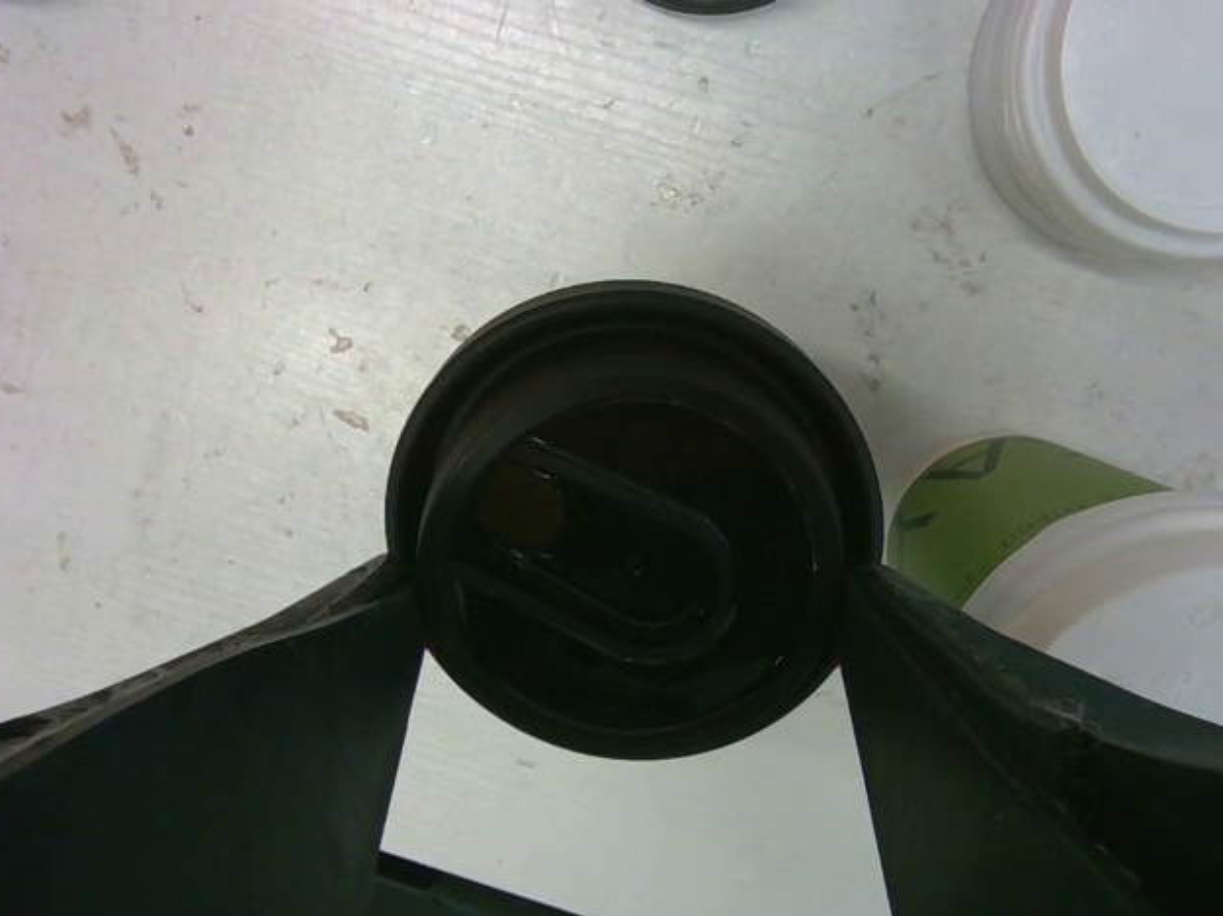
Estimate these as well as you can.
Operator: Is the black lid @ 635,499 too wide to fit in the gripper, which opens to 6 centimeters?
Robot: Yes.
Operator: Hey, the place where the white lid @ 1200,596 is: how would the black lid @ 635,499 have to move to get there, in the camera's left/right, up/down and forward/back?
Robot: Right 9.4 centimeters, down 1.7 centimeters and forward 0.7 centimeters.
